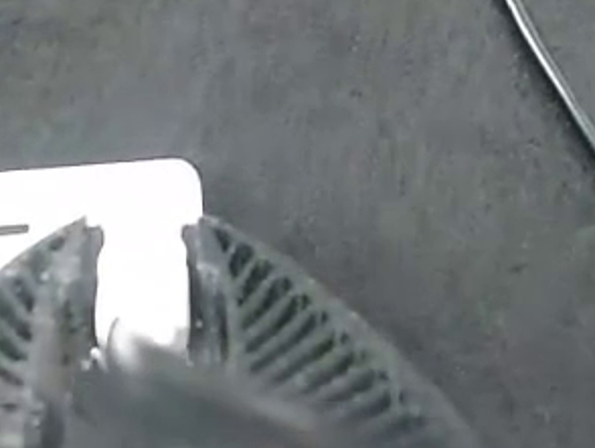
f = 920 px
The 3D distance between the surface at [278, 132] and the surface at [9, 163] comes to 4.9 centimeters.
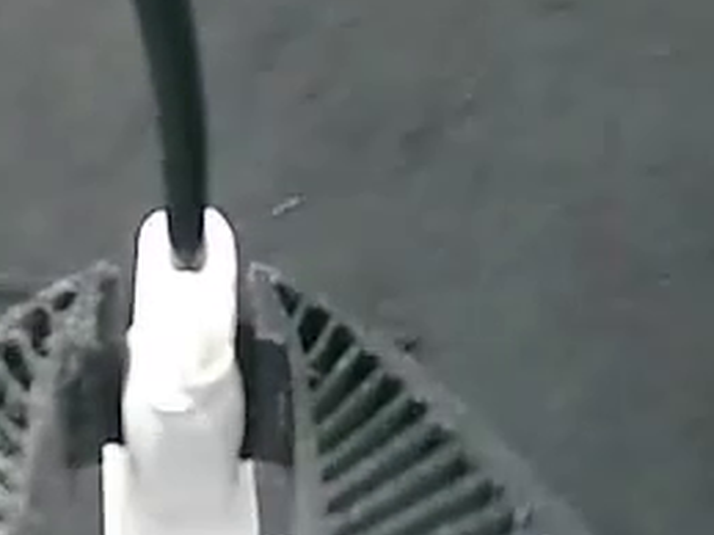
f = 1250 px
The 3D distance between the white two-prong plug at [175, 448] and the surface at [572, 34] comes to 15.8 centimeters.
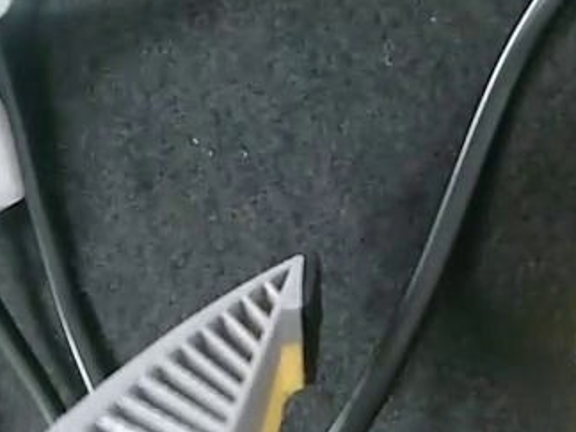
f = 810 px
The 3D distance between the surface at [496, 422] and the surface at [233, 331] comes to 5.1 centimeters.
